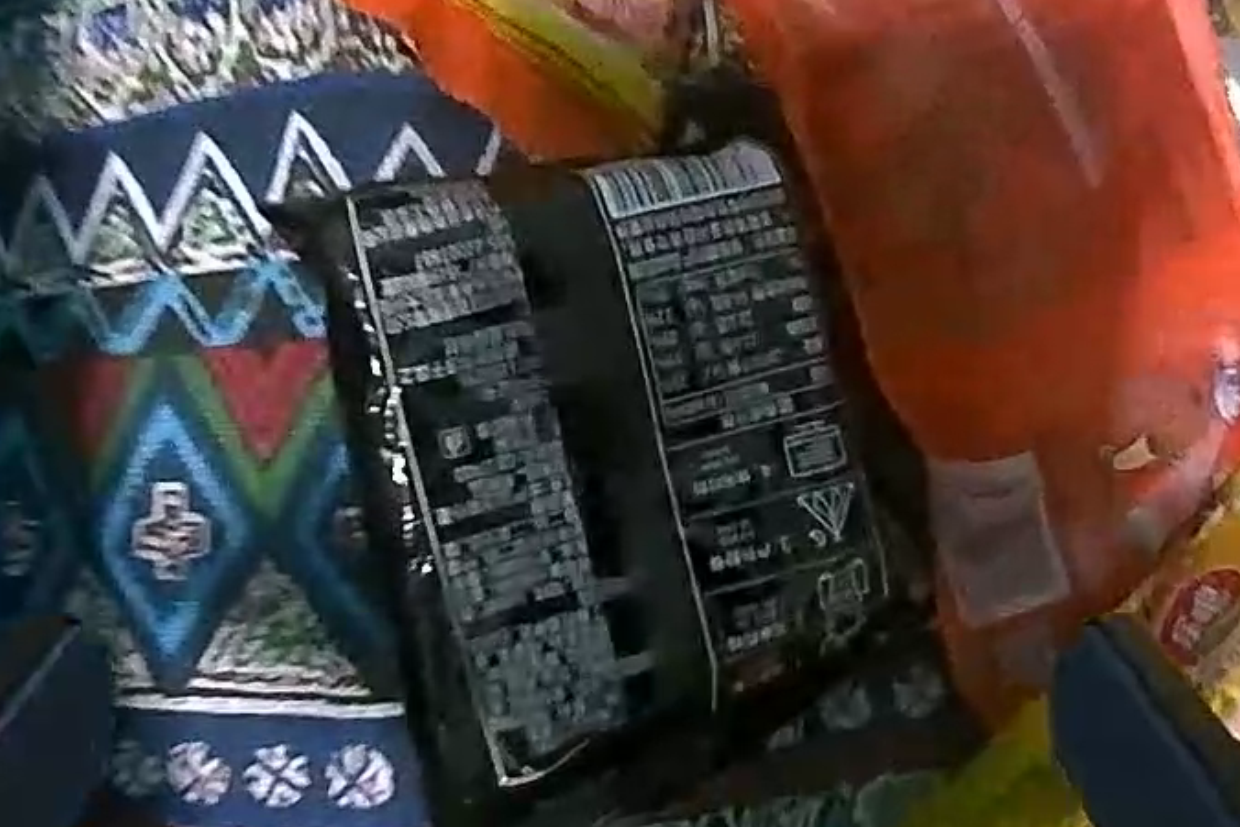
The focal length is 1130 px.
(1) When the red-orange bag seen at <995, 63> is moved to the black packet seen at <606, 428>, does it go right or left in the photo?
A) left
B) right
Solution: A
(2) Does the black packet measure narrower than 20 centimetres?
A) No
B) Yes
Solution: B
